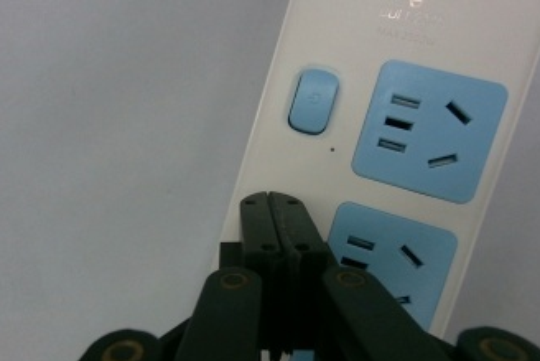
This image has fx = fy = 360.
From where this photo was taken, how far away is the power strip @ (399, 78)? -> 101 mm.
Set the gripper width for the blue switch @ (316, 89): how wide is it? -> 10 mm.
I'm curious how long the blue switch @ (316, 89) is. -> 18 mm.
